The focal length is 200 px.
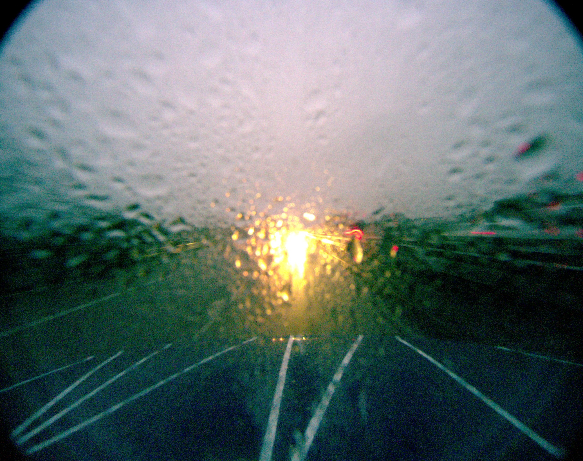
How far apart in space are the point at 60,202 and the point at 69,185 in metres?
3.54

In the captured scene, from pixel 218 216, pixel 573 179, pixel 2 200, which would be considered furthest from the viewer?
pixel 218 216

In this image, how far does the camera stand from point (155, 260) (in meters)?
13.3

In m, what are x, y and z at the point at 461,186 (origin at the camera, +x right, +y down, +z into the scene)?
(1.61, -0.44, 1.96)

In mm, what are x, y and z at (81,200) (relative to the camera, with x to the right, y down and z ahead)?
(-17247, -2609, 16696)

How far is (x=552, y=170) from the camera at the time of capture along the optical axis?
90.4 ft

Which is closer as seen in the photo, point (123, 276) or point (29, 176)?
point (123, 276)

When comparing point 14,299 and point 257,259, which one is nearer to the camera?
point 14,299

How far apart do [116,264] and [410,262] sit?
1323cm

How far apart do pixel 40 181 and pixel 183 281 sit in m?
13.8

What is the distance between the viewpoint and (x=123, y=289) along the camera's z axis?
661 cm

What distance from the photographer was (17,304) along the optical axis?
537 cm

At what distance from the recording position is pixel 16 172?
14.2 metres

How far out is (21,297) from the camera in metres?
6.03

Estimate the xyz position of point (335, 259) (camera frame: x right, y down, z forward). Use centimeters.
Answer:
(224, 140, 1068)

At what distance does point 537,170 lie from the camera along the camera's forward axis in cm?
2805

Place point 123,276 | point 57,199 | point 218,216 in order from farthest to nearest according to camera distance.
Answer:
point 218,216
point 57,199
point 123,276

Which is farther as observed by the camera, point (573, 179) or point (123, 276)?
point (573, 179)

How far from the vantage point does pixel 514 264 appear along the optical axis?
4.37 meters

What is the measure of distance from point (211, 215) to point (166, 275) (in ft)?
124

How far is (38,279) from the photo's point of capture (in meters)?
6.96

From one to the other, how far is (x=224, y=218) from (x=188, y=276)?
58.2 metres

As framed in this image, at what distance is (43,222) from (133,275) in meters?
14.5
